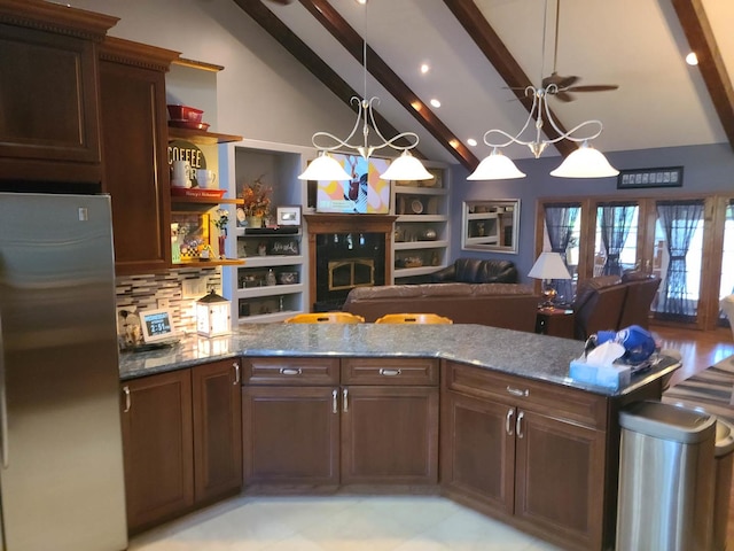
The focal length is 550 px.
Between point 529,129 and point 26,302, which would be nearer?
point 26,302

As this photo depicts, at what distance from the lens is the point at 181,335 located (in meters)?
3.44

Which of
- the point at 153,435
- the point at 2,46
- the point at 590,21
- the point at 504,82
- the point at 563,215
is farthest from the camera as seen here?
the point at 563,215

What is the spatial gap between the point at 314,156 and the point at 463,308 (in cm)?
403

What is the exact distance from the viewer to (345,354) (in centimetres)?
309

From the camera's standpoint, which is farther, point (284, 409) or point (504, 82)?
point (504, 82)

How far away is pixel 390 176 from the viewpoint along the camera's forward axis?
3768 mm

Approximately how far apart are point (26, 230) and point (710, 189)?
27.2ft

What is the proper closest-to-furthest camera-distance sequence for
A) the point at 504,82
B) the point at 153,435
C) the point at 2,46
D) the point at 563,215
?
1. the point at 2,46
2. the point at 153,435
3. the point at 504,82
4. the point at 563,215

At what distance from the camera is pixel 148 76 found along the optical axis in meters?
3.02

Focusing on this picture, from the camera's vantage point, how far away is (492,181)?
10227 mm

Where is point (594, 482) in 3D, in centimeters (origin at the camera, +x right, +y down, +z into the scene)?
(104, 95, 254)

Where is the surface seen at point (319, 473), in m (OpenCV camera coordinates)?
(-0.28, 1.15, 3.22)

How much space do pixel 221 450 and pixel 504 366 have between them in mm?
1627

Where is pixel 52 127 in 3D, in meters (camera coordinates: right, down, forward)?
(-1.38, -0.64, 2.42)

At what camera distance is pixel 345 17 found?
758 centimetres

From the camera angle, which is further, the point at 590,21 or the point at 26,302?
the point at 590,21

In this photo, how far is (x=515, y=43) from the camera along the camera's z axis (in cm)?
695

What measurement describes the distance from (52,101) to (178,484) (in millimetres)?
1978

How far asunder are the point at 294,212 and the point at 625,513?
649 cm

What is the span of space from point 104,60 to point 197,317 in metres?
1.54

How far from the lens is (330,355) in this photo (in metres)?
3.09

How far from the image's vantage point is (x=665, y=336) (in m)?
7.74
